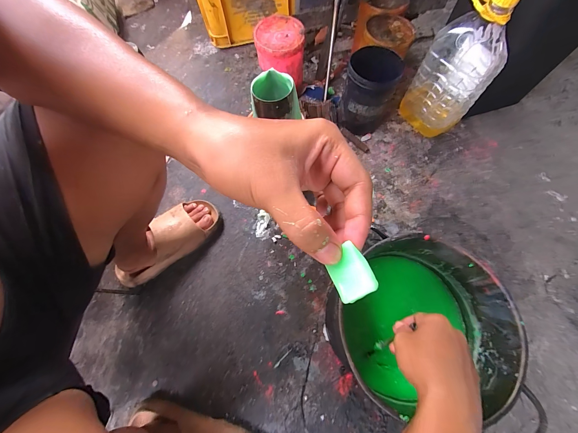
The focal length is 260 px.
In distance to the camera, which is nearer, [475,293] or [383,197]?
[475,293]

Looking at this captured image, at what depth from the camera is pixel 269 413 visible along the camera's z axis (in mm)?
504

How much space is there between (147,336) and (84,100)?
0.56m

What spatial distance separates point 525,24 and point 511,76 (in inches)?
6.35

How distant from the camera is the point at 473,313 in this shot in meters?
0.45

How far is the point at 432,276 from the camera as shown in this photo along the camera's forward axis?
503 mm

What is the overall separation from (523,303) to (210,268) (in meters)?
0.72

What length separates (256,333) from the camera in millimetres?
563

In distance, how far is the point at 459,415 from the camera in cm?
22.2

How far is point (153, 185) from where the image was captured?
36.2cm

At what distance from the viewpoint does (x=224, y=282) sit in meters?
0.60

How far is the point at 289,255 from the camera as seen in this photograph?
0.62 meters

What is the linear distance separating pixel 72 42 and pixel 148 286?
0.57 m

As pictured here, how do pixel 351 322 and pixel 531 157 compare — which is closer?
pixel 351 322

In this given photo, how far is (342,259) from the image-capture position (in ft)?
0.51

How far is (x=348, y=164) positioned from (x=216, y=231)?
0.54 m

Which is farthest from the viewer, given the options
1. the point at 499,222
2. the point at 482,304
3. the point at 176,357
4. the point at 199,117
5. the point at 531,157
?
the point at 531,157

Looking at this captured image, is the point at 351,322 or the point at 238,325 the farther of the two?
the point at 238,325

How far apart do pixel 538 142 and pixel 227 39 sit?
1.01 meters

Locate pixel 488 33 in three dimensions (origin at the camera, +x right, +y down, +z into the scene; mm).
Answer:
(406, -372, 519)

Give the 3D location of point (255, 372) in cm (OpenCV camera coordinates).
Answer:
(-7.0, 32.3, 52.9)

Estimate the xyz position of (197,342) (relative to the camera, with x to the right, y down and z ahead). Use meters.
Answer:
(-0.208, 0.287, 0.581)

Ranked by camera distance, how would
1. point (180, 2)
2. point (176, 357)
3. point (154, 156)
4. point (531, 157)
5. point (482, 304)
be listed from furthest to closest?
point (180, 2) → point (531, 157) → point (176, 357) → point (482, 304) → point (154, 156)
